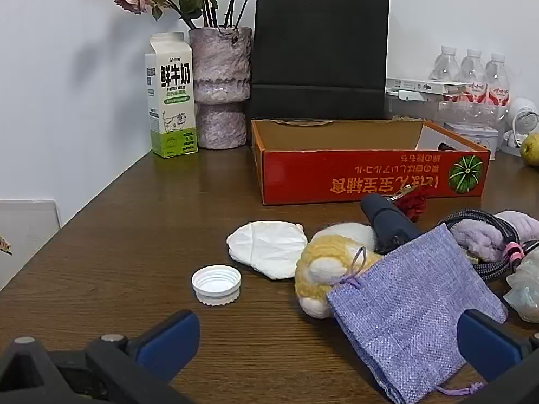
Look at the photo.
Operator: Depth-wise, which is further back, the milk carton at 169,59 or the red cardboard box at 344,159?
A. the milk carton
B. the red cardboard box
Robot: A
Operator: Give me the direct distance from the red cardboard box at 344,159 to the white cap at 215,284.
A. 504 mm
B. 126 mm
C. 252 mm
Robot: C
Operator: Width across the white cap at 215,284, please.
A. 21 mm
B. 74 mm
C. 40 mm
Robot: C
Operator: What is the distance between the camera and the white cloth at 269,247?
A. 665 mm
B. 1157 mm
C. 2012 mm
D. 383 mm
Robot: D
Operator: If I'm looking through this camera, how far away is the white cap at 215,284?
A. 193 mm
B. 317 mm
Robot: B
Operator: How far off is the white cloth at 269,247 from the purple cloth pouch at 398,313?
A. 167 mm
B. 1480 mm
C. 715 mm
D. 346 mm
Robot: A
